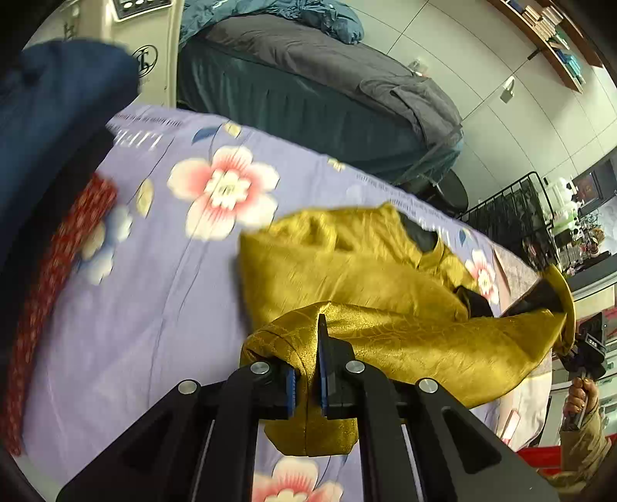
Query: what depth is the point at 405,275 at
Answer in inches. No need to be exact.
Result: 12 in or so.
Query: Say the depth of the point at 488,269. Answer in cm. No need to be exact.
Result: Looks like 52 cm.
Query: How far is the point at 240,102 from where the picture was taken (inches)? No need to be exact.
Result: Estimated at 37 in.
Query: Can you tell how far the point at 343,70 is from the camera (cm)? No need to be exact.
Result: 63 cm or so.
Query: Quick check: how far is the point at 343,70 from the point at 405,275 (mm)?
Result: I'd say 755 mm.
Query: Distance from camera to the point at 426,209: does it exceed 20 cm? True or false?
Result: True
